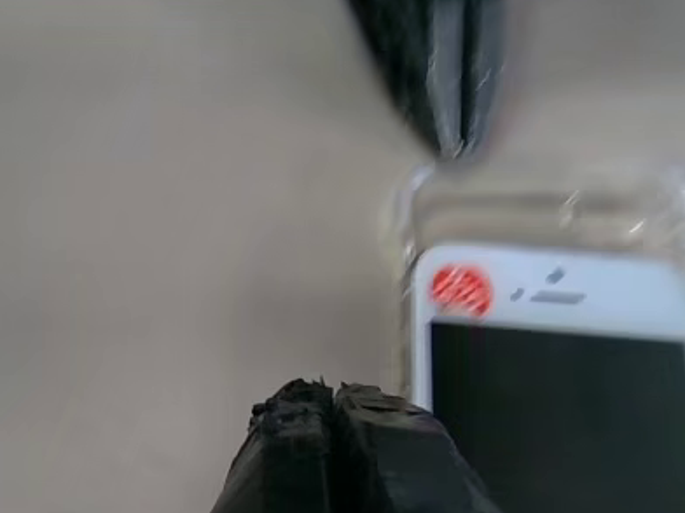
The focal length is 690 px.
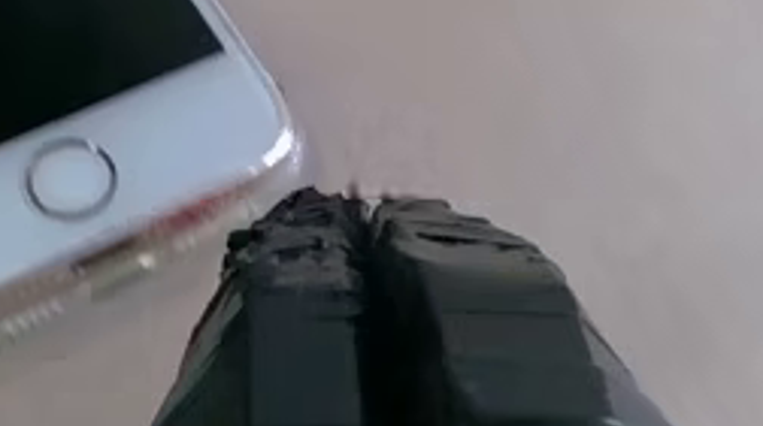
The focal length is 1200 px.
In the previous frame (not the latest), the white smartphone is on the right.
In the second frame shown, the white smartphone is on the left.
